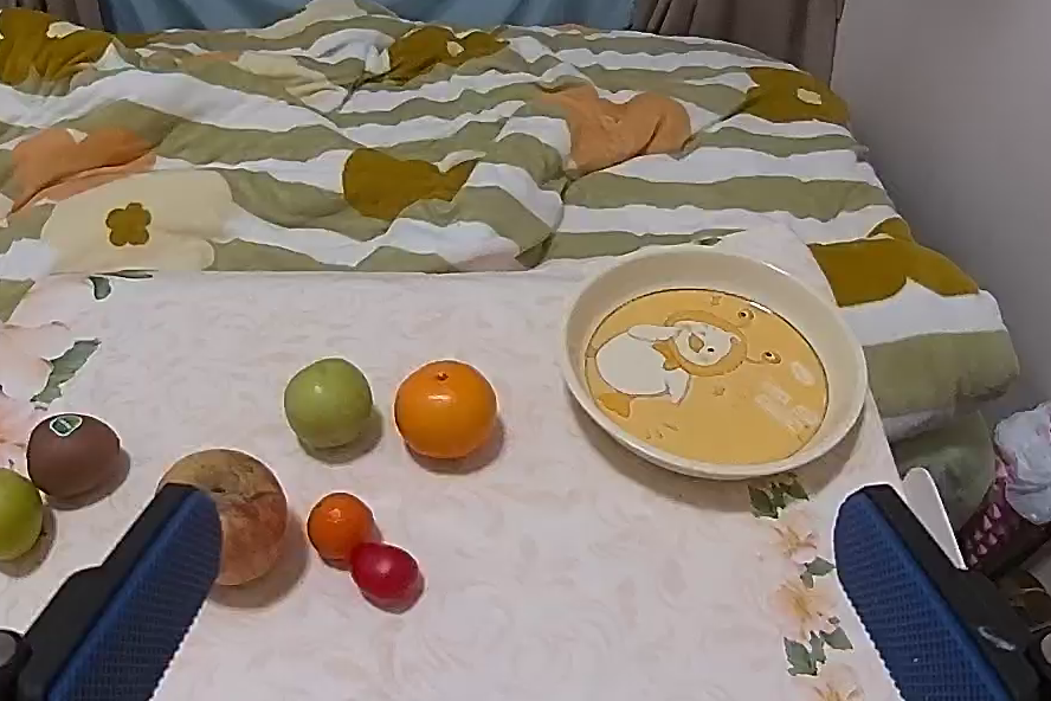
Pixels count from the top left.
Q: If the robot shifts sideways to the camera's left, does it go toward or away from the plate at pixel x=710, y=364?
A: away from
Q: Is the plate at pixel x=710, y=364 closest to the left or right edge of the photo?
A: right
